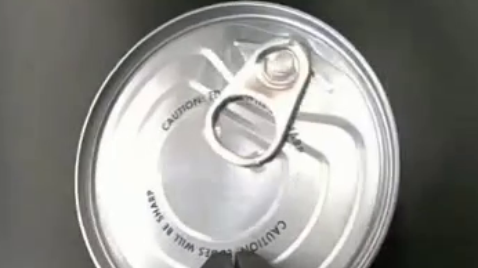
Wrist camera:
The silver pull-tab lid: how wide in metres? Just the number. 0.020
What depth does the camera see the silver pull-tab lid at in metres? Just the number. 0.124
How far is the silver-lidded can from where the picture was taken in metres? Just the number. 0.123
